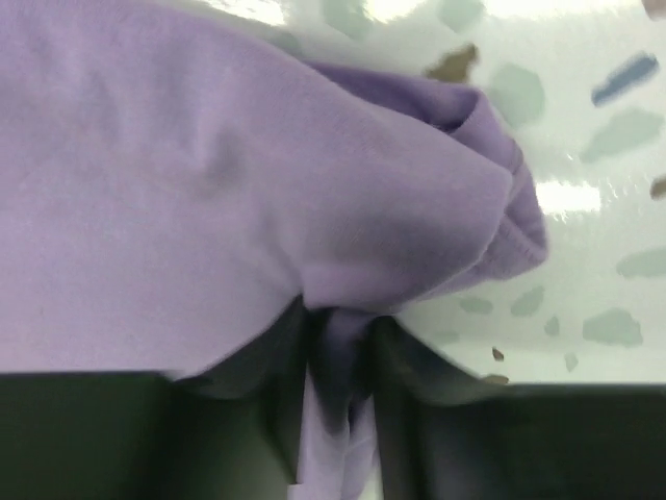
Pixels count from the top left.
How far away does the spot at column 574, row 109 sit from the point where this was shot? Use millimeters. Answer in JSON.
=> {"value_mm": 113}
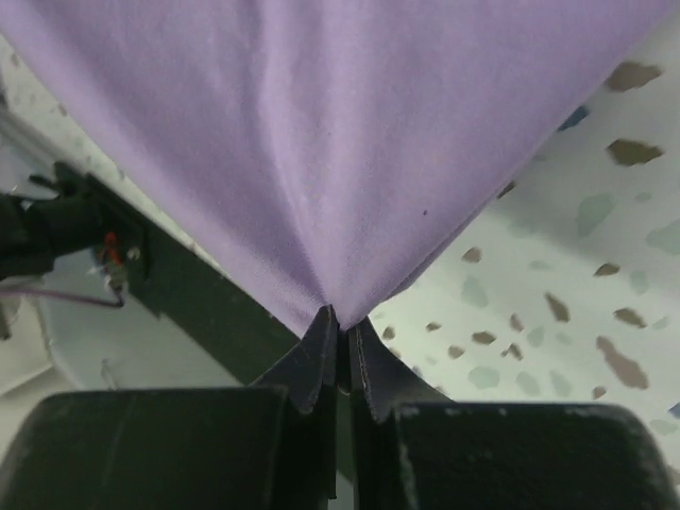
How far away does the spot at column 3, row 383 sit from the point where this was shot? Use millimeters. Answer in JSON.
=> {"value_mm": 2812}
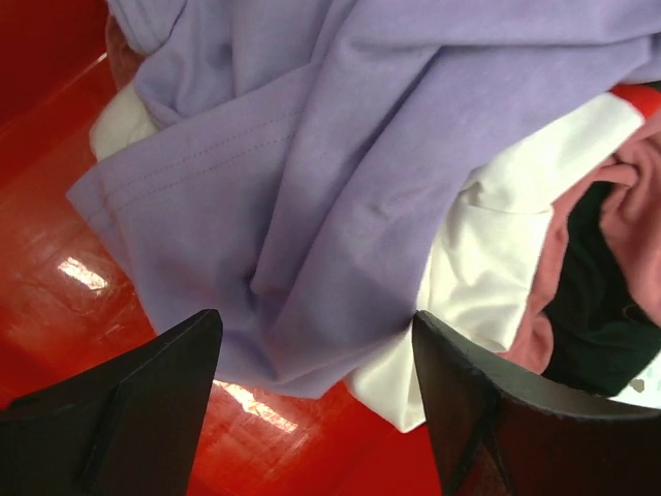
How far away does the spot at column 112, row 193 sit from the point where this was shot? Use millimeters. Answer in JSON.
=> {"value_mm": 148}
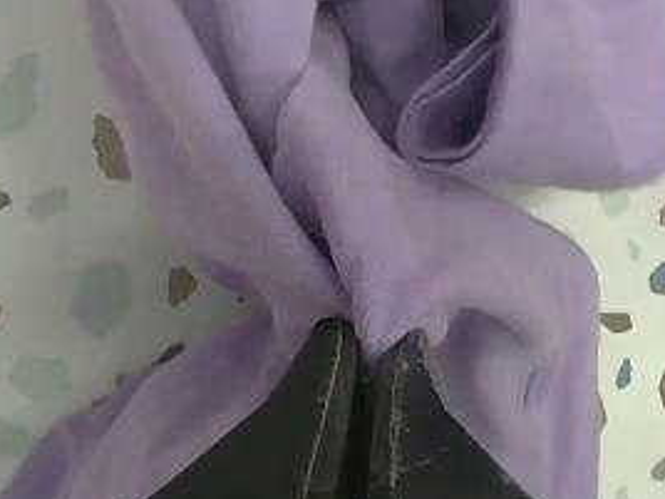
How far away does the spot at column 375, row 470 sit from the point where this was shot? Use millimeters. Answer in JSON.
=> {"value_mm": 92}
